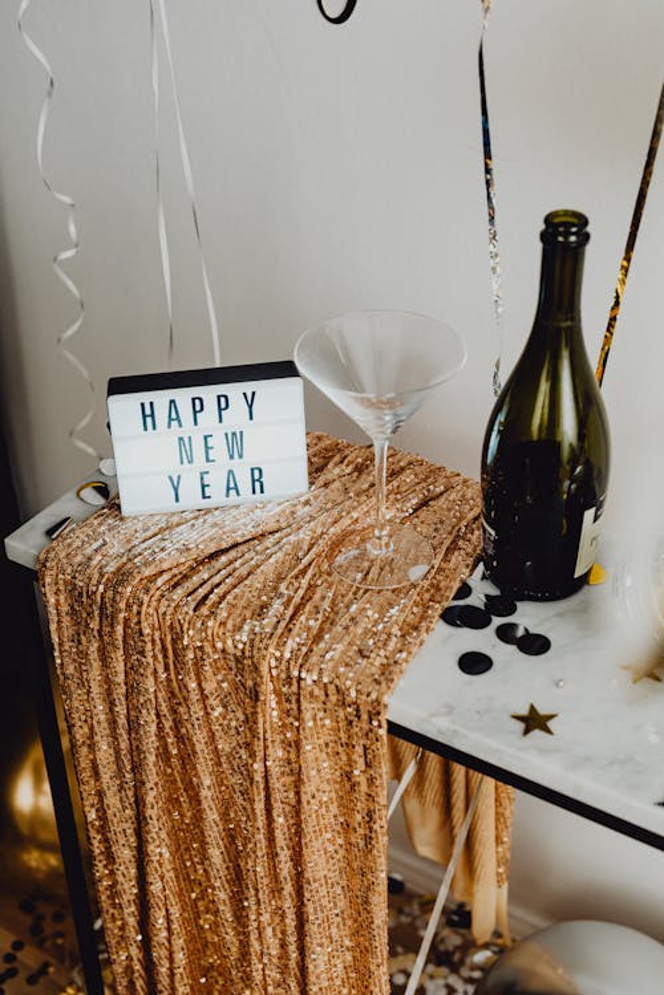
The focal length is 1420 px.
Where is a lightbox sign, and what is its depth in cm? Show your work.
Position in the image: (209, 437)
Opposite edges: (113, 447), (304, 426)
Size in pixels = √((304 - 113)² + (447 - 426)²) = 192 px
Physical size ≈ 14.4 cm
Depth = focal length · physical size / size in pixels = 1420 · 14.4 / 192 = 106.5 cm
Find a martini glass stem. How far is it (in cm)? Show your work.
Position in the image: (380, 519)
Opposite edges: (380, 439), (380, 555)
Size in pixels = 555 - 439 = 116 px
Physical size ≈ 8.5 cm
Depth = focal length · physical size / size in pixels = 1420 · 8.5 / 116 = 104.1 cm
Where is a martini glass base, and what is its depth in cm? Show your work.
Position in the image: (383, 564)
Opposite edges: (330, 560), (432, 556)
Size in pixels = √((432 - 330)² + (560 - 556)²) = 102 px
Physical size ≈ 7.5 cm
Depth = focal length · physical size / size in pixels = 1420 · 7.5 / 102 = 104.4 cm
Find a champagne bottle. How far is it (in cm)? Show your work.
Position in the image: (546, 441)
Opposite edges: (533, 600), (567, 210)
Size in pixels = √((567 - 533)² + (600 - 210)²) = 391 px
Physical size ≈ 27.2 cm
Depth = focal length · physical size / size in pixels = 1420 · 27.2 / 391 = 98.8 cm
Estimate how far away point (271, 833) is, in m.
1.030
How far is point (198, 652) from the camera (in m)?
0.994
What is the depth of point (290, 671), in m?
0.953
